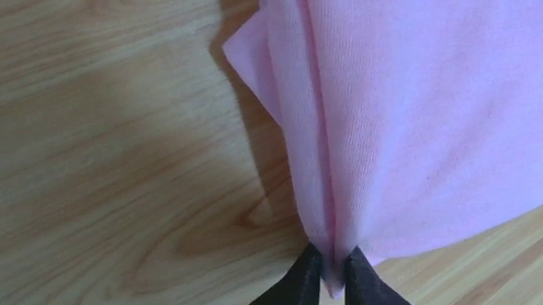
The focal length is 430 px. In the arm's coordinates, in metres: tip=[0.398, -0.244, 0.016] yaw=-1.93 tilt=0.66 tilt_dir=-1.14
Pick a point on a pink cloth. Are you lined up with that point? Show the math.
Pink cloth: at (450, 79)
Spot straight below the gripper: (331, 257)
Error right in the picture ≈ 0.032 m
Error up in the picture ≈ 0.060 m
Picture right, in the arm's axes = (cos(yaw), sin(yaw)) = (cos(-1.93), sin(-1.93)) = (-0.352, -0.936)
Picture up, in the arm's axes = (-sin(yaw), cos(yaw)) = (0.936, -0.352)
Move = error right * picture right + error up * picture up = 0.032 * (-0.352, -0.936) + 0.060 * (0.936, -0.352) = (0.045, -0.051) m
Goal = tip + move = (0.398, -0.244) + (0.045, -0.051) = (0.443, -0.295) m
Distance to move = sqrt(0.045^2 + (-0.051)^2) = 0.068 m
Lined up (within 0.02 m)? 0.068 >= 0.02, so no
